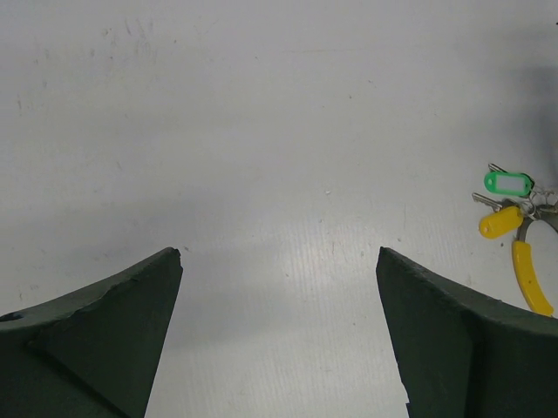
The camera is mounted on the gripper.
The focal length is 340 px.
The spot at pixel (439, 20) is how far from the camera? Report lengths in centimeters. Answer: 35.5 cm
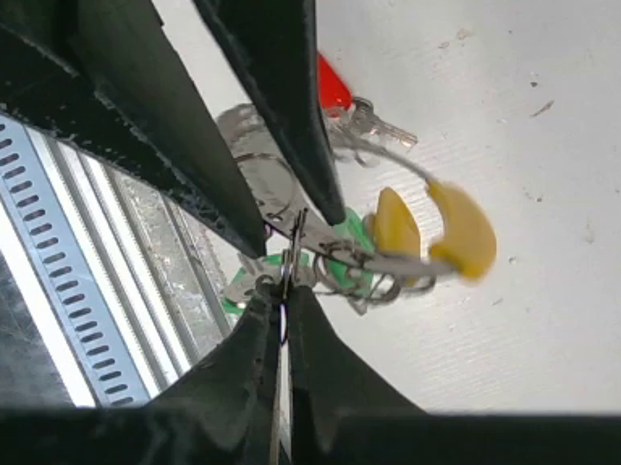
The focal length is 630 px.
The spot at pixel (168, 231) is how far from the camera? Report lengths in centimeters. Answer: 43.1 cm
